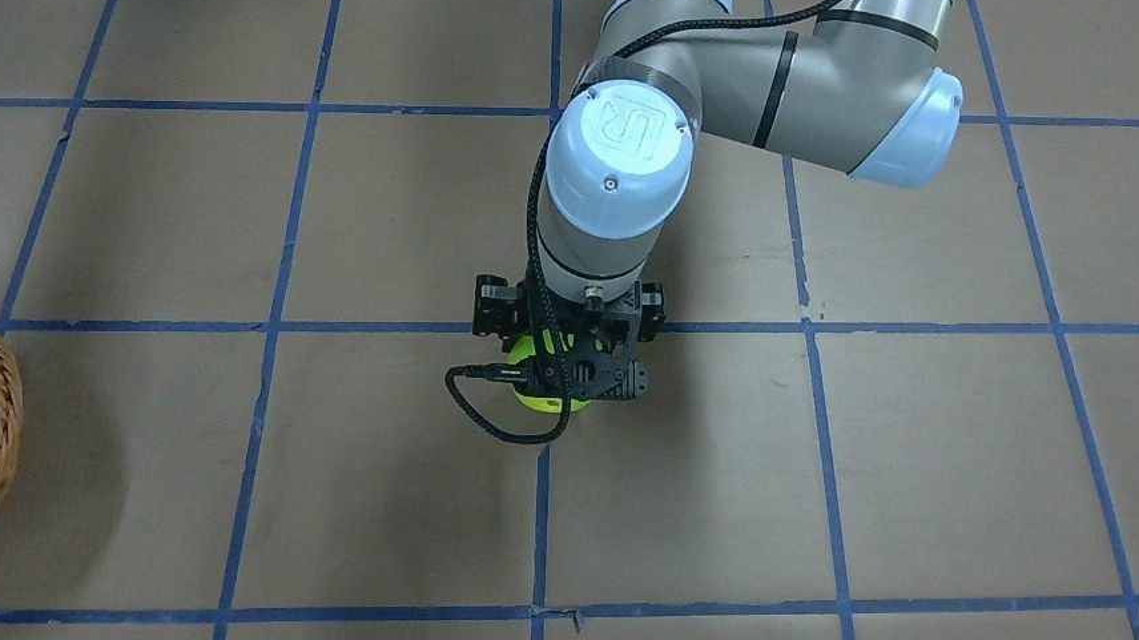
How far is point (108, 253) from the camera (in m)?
0.869
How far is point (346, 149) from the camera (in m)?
0.939
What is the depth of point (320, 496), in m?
0.770
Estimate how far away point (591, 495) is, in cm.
77.9
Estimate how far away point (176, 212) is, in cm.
89.7
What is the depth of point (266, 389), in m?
0.808
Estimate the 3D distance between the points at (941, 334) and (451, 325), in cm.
45.5
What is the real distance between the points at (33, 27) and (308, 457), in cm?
58.0
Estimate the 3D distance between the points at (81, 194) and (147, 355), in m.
0.191
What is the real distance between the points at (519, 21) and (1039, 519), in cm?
70.4
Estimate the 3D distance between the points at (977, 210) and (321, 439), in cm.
66.2
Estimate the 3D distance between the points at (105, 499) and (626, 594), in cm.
43.4
